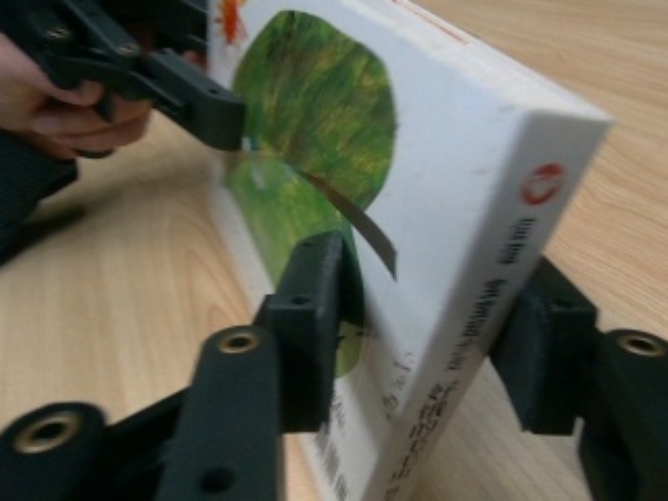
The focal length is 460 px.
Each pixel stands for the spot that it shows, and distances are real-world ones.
The direct distance between point x=560, y=32 and point x=299, y=378 works out to 37 cm.
Straight-line distance, point x=165, y=245 to point x=74, y=378: 8 cm.
In this image, the depth of point x=355, y=117 is roughly 9 cm.
The vector from point x=241, y=312 to point x=299, y=247 has a length of 13 cm.
The depth of point x=560, y=32 is 34 cm.
